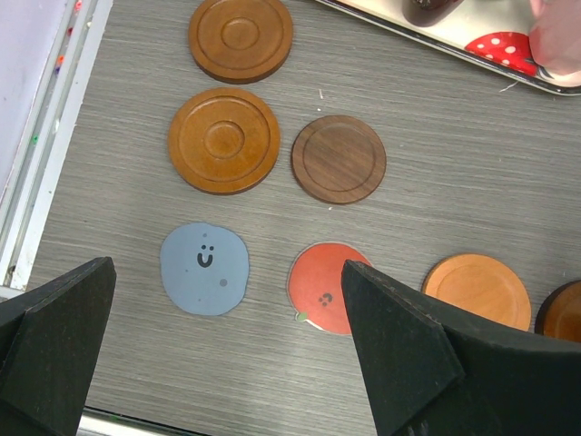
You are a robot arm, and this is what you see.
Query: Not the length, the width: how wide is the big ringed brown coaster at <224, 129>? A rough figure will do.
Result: Somewhere near 4 inches.
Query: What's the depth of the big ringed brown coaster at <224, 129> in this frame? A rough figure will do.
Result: The big ringed brown coaster at <224, 129> sits about 15 inches away.
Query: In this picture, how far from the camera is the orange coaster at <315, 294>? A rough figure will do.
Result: About 14 inches from the camera.
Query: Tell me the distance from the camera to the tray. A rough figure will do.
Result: I'd say 16 inches.
